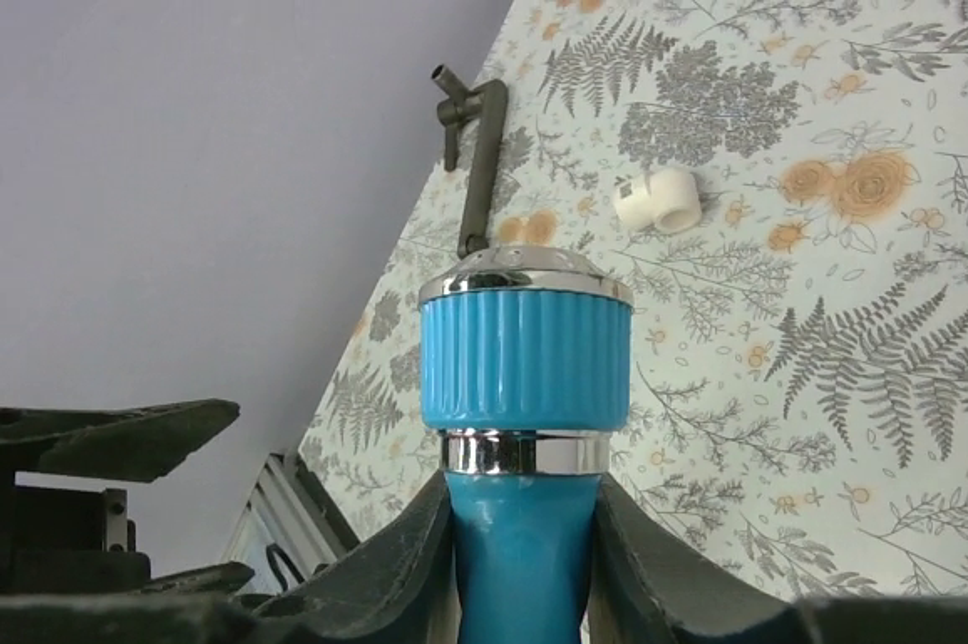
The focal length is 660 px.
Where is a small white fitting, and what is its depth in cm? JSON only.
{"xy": [660, 199], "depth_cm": 46.3}
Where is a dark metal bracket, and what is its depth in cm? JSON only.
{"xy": [486, 101], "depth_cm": 65.3}
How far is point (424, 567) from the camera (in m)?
0.09
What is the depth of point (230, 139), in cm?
66.3
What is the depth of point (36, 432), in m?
0.25
